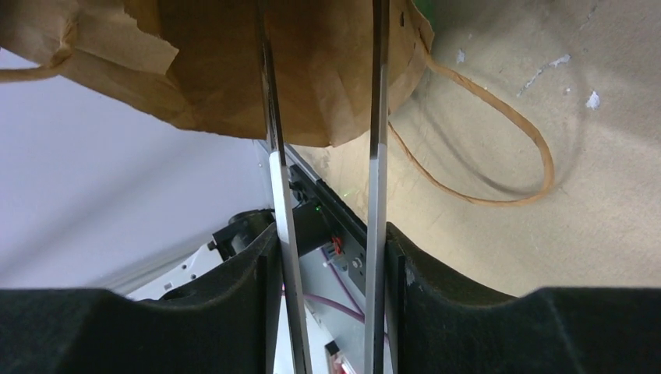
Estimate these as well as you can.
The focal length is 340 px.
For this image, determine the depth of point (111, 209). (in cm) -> About 60.8 cm.
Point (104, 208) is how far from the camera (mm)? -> It's about 601 mm away.
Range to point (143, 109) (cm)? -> 15.7 cm from the camera.
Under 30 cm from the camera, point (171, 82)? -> Yes.
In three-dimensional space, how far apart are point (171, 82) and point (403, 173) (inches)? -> ~7.2 in
